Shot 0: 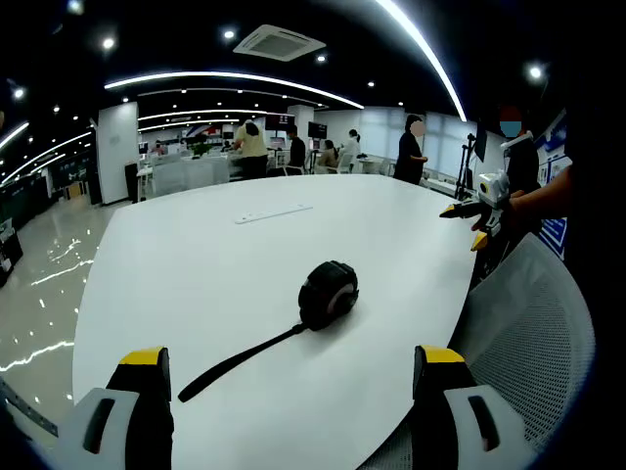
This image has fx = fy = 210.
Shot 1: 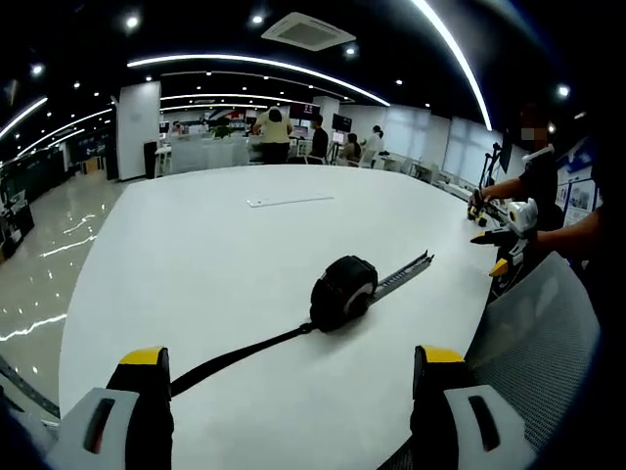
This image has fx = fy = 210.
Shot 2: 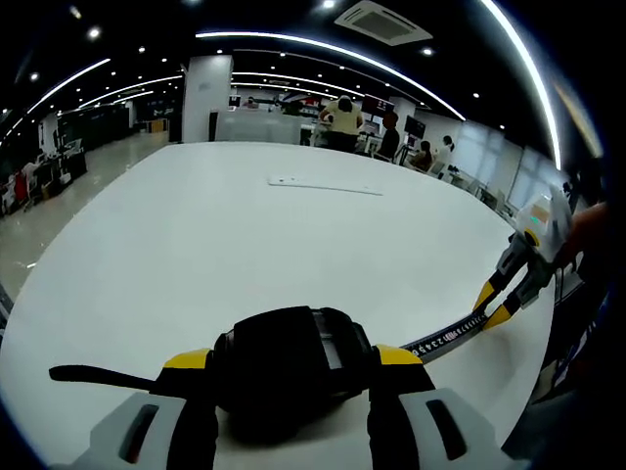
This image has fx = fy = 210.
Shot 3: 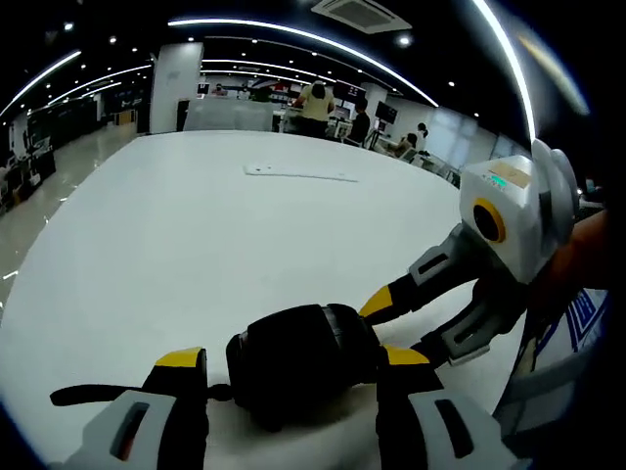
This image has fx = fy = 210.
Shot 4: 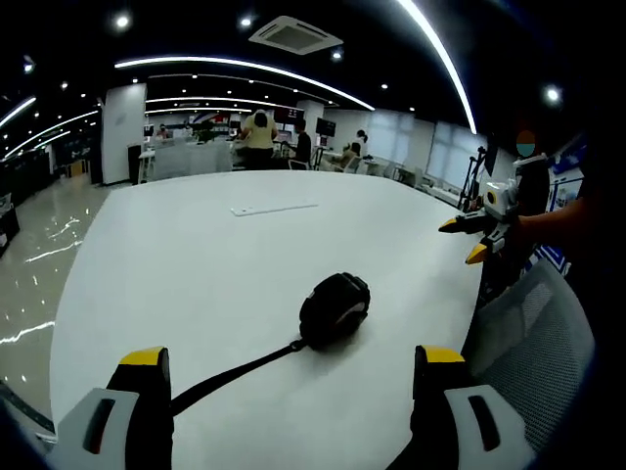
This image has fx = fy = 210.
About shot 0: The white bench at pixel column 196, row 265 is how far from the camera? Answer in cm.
38.8
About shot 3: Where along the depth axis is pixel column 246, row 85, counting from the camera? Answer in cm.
455.5
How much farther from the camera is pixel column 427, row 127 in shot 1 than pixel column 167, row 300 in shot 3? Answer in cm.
451.6
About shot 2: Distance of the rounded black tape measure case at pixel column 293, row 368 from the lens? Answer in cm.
7.1
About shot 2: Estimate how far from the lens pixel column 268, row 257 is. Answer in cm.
24.0
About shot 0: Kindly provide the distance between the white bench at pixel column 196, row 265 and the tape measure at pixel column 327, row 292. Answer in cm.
28.5
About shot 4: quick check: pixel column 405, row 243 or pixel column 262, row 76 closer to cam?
pixel column 405, row 243
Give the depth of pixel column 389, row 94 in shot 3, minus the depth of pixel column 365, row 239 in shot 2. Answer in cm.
493.0
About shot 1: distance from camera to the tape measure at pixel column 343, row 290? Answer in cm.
21.5
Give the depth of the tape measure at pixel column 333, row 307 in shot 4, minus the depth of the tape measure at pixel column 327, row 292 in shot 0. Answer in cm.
-3.8
